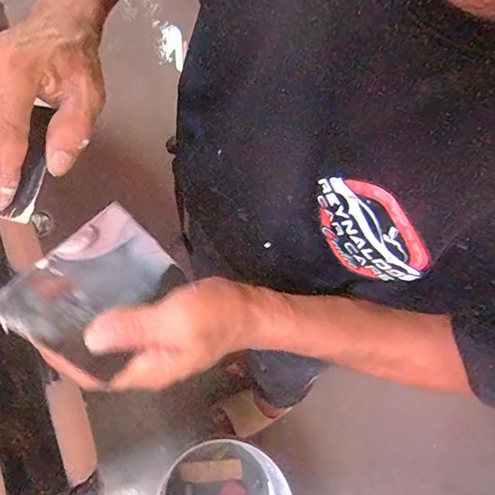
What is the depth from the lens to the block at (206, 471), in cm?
114.9
